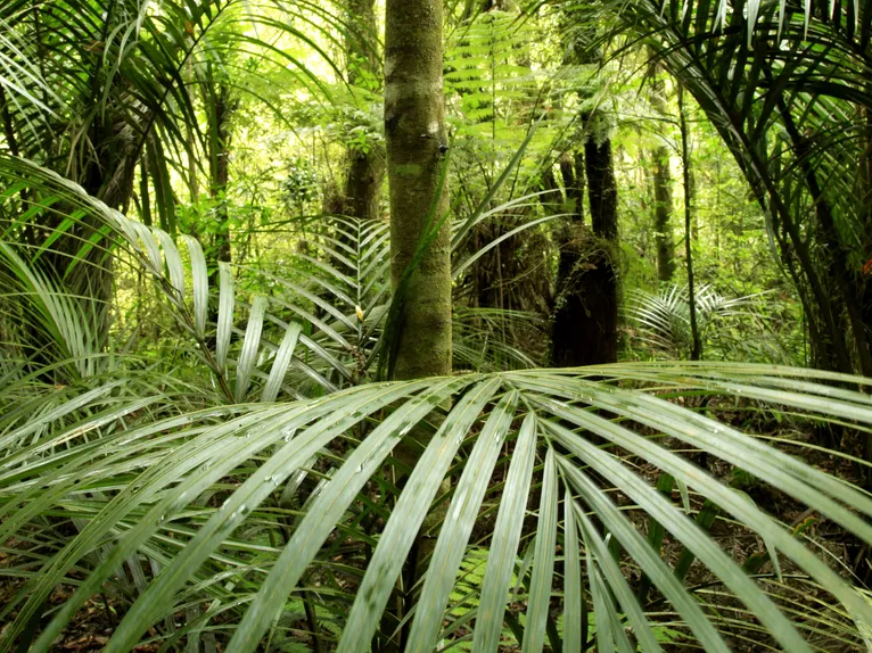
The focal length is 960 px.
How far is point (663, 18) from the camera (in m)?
3.257
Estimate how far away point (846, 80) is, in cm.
335.0
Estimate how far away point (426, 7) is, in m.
2.505
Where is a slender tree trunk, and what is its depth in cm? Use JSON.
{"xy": [687, 223], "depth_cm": 476.2}
